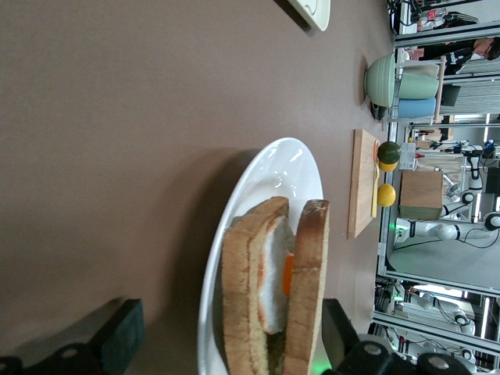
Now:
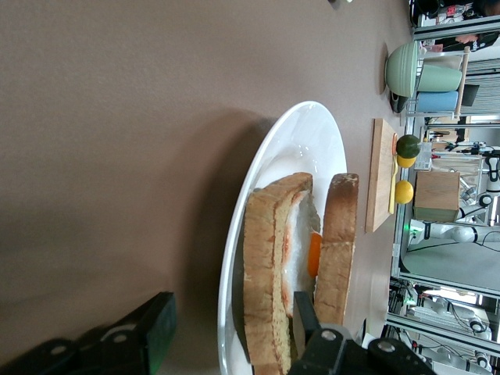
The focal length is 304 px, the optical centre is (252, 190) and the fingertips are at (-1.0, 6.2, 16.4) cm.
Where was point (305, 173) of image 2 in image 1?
[281, 198]
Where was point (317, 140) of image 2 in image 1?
[293, 167]
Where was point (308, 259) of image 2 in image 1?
[283, 281]
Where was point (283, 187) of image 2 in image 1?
[258, 218]
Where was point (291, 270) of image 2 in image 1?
[267, 293]
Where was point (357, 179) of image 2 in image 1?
[326, 207]
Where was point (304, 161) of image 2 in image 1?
[281, 186]
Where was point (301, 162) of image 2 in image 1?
[278, 188]
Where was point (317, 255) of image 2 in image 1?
[290, 278]
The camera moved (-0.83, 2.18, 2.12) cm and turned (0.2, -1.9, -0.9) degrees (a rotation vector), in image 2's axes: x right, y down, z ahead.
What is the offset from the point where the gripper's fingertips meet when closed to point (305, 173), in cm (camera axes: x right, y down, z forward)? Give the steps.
Same point in image 1: (281, 198)
Lens distortion: small
With the camera's turn undone = (281, 198) rotated by (-0.2, 1.9, 0.9) degrees = (291, 200)
Parallax in y = 200 − 173 = 27 px
Pixels from centre = 200 − 190 = 10 px
Depth = (focal length × move down − pixels from centre × move ahead) ÷ parallax = (304 × 2.18 − 10 × 2.12) ÷ 27 = (662.72 − 21.2) ÷ 27 = 641.52 ÷ 27 = 23.8 cm
Right of the camera = (x − centre x) × depth ÷ focal length = (305 − 252) × 23.8 ÷ 304 = 4.1 cm
Down from the camera = (y − centre y) × depth ÷ focal length = (173 − 190) × 23.8 ÷ 304 = -1.3 cm
Offset = (right, down, depth) − fingertips = (4.1, -1.3, 23.8) − (-1.0, 6.2, 16.4) = (5.1, -7.5, 7.4) cm
If I closed now, would that point be between the fingertips? no
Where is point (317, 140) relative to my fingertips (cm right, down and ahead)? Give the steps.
Same point in image 1: (293, 167)
Lens distortion: small
With the camera's turn undone = (293, 167) rotated by (-0.2, 1.9, 0.9) degrees = (304, 169)
Parallax in y = 169 − 140 = 29 px
Pixels from centre = 169 − 190 = -21 px
Depth = (focal length × move down − pixels from centre × move ahead) ÷ parallax = (304 × 2.18 − (-21) × 2.12) ÷ 29 = (662.72 − (-44.52)) ÷ 29 = 707.24 ÷ 29 = 24.4 cm
Right of the camera = (x − centre x) × depth ÷ focal length = (317 − 252) × 24.4 ÷ 304 = 5.2 cm
Down from the camera = (y − centre y) × depth ÷ focal length = (140 − 190) × 24.4 ÷ 304 = -4.0 cm
Offset = (right, down, depth) − fingertips = (5.2, -4.0, 24.4) − (-1.0, 6.2, 16.4) = (6.2, -10.2, 8.0) cm
If I closed now, would that point be between the fingertips? no
